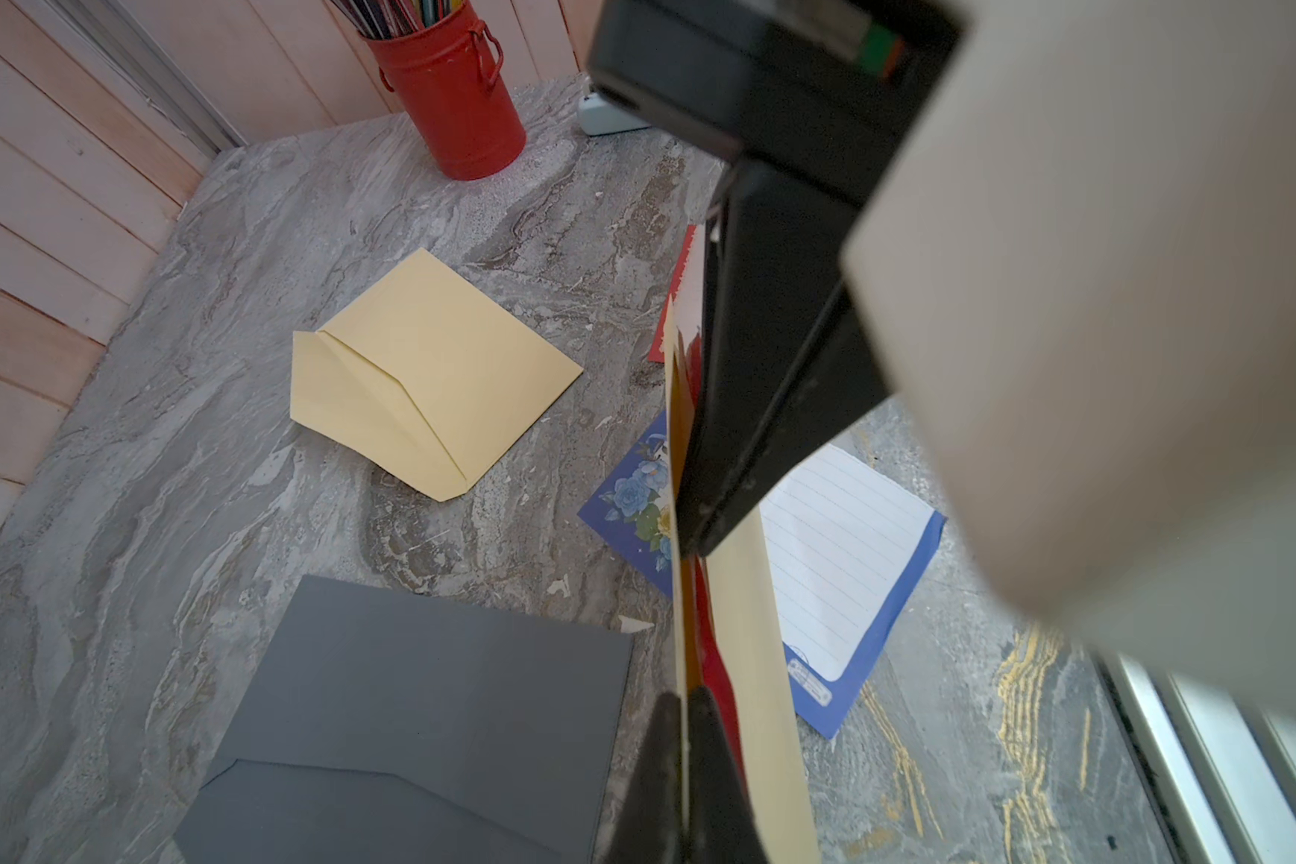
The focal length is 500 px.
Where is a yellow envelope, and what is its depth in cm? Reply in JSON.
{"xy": [423, 377], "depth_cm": 37.1}
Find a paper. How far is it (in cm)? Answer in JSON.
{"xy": [845, 523], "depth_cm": 27.9}
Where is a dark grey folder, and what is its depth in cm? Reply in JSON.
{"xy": [417, 738], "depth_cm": 26.1}
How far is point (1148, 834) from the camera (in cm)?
20.5
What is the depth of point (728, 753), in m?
0.076
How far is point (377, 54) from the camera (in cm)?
38.8
